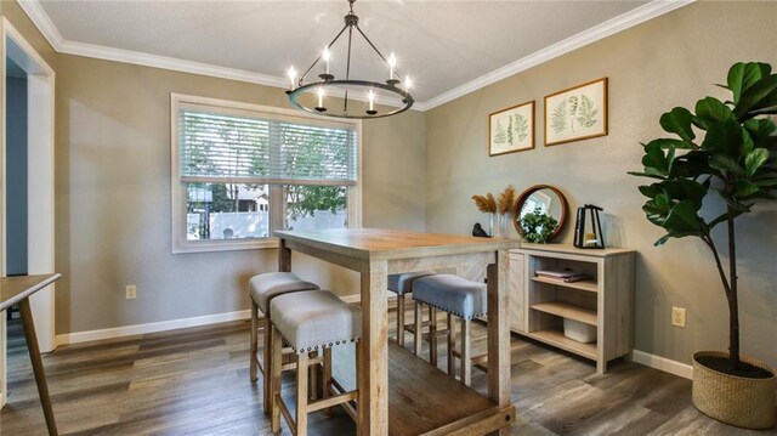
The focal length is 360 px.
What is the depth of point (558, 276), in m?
2.646
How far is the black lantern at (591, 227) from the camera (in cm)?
266.4
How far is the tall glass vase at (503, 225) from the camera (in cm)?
352.9
